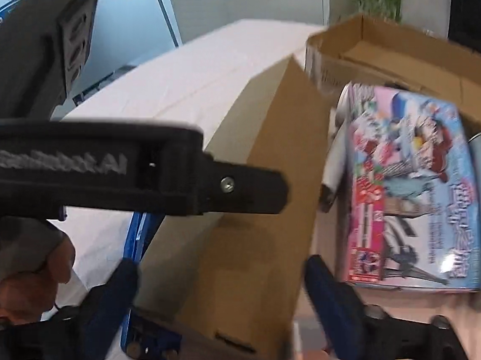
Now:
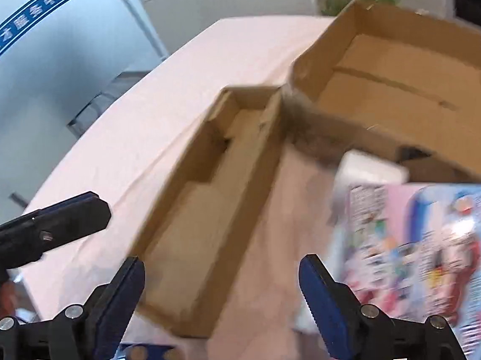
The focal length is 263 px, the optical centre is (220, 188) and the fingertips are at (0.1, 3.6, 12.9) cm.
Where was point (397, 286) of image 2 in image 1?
[392, 141]
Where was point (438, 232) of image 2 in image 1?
[416, 116]
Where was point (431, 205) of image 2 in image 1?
[408, 101]
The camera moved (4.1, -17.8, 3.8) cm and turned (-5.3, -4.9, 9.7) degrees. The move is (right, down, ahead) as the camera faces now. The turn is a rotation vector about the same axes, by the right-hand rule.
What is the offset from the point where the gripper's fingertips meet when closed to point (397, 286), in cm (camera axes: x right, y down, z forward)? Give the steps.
In image 1: (392, 141)
Lens distortion: too large to triangulate
Estimated depth ≈ 16.5 cm
Right of the camera ≈ 14.3 cm
Down from the camera ≈ 7.9 cm
From the fingertips = (right, down, depth) - fingertips = (14.3, 7.9, 16.5) - (0.1, 3.6, 12.9) = (14.2, 4.3, 3.6) cm
Would the fingertips close on that exact spot? no
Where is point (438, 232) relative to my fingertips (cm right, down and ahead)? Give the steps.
In image 1: (416, 116)
Lens distortion: too large to triangulate
Estimated depth ≈ 16.2 cm
Right of the camera ≈ 18.4 cm
Down from the camera ≈ 3.7 cm
From the fingertips = (right, down, depth) - fingertips = (18.4, 3.7, 16.2) - (0.1, 3.6, 12.9) = (18.3, 0.1, 3.3) cm
Would the fingertips close on that exact spot? no
